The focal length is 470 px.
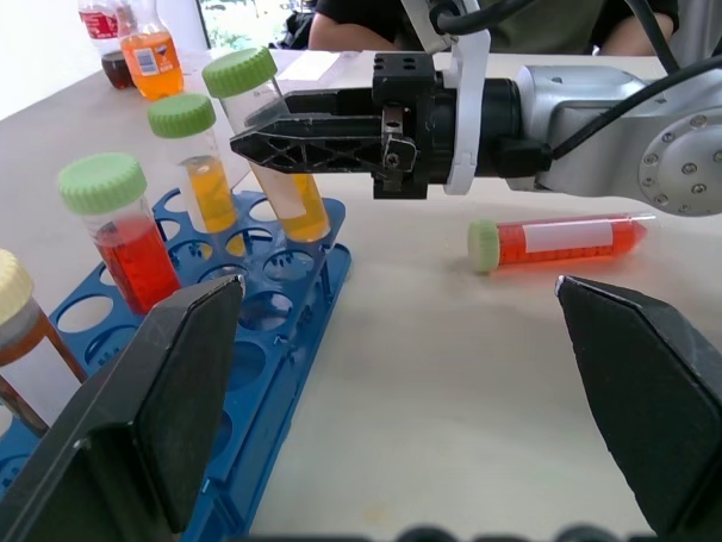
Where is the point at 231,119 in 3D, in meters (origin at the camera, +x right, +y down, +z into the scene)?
(-0.064, -0.075, 0.233)

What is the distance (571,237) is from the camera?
296 millimetres

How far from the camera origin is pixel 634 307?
0.252ft

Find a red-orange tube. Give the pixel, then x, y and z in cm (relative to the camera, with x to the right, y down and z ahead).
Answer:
(554,238), at (12.2, -2.0, 29.5)

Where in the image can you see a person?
(506, 17)

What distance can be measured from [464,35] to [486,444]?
0.183 metres

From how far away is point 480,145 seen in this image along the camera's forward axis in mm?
223

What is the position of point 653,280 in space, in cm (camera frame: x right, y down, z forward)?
(18.3, 0.6, 29.1)

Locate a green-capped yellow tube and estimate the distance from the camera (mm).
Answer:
(198, 160), 268 mm

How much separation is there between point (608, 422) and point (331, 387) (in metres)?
0.186

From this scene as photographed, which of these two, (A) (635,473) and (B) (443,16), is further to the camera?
(B) (443,16)

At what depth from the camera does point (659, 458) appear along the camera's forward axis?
0.229 ft

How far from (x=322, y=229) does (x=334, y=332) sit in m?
0.063

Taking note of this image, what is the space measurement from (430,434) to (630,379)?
0.536ft

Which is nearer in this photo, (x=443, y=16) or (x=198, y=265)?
(x=443, y=16)

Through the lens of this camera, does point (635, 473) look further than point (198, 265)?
No

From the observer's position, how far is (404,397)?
0.806 ft

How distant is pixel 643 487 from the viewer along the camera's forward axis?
7.4cm

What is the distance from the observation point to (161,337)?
71mm

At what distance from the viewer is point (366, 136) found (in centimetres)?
21.5
